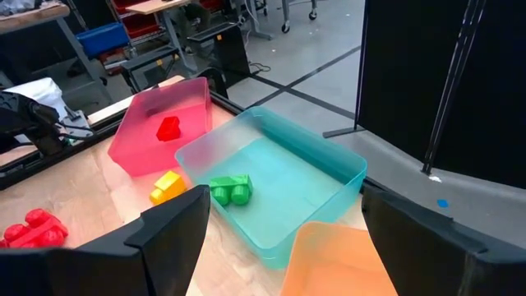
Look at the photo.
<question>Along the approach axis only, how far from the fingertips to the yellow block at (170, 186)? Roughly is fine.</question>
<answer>29 centimetres.</answer>
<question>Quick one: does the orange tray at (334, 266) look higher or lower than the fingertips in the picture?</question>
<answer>Lower.</answer>
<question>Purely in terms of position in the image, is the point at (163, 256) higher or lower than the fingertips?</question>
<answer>Lower.</answer>
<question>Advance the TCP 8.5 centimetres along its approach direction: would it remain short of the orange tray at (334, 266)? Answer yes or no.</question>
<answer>Yes.</answer>
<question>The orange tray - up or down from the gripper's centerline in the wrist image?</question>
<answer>Down.</answer>
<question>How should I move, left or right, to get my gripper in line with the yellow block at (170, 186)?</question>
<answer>Left.</answer>
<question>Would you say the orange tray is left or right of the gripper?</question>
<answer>Right.</answer>
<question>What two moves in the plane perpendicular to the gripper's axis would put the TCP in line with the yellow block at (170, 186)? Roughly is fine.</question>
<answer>Left: 17 centimetres, down: 16 centimetres.</answer>
